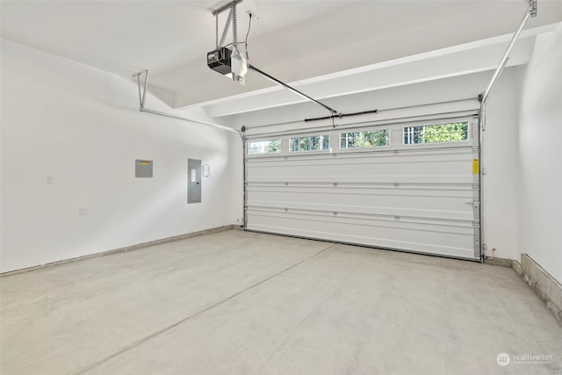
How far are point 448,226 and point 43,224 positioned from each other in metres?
6.44

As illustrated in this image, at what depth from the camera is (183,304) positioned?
2.66m

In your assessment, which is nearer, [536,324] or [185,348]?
[185,348]

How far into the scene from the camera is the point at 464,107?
429 centimetres

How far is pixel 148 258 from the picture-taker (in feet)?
14.1

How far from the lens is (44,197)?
12.4 feet

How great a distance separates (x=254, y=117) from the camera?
6.60 meters

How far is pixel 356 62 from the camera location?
324 cm

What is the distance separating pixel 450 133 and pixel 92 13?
214 inches

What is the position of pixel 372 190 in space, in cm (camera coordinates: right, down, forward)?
(184, 5, 512)

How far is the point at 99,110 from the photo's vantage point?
441 cm

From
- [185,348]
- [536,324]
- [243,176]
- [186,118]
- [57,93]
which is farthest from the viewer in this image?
[243,176]

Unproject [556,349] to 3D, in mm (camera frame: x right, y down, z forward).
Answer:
(2104, 1235, 1952)

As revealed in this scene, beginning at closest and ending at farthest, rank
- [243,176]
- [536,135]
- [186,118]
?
[536,135], [186,118], [243,176]

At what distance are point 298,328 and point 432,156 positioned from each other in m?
3.88

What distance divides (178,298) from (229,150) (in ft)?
15.9

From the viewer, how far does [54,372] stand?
5.52 ft

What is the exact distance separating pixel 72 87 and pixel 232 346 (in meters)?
4.60

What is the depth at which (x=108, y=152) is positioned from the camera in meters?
4.52

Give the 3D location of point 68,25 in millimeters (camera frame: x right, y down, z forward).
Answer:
(-2597, -1978, 3127)

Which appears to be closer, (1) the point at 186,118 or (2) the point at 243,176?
(1) the point at 186,118

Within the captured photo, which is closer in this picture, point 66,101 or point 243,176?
point 66,101

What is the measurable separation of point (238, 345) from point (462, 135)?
15.5ft
